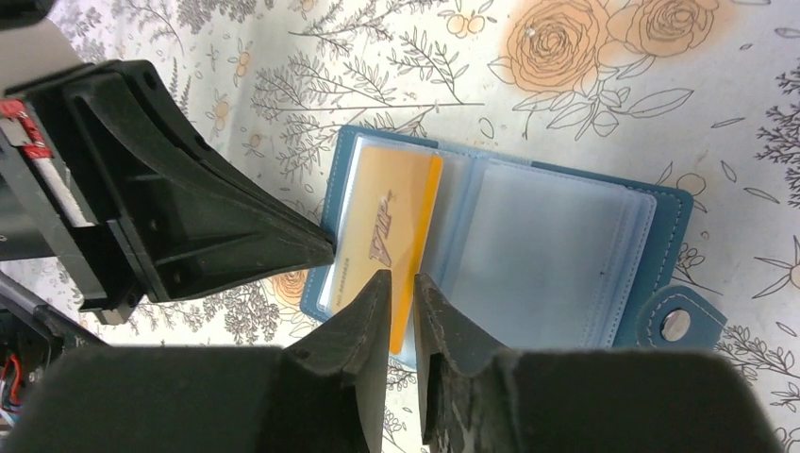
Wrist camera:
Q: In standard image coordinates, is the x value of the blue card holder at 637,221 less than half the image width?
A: no
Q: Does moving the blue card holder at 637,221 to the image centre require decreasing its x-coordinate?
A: yes
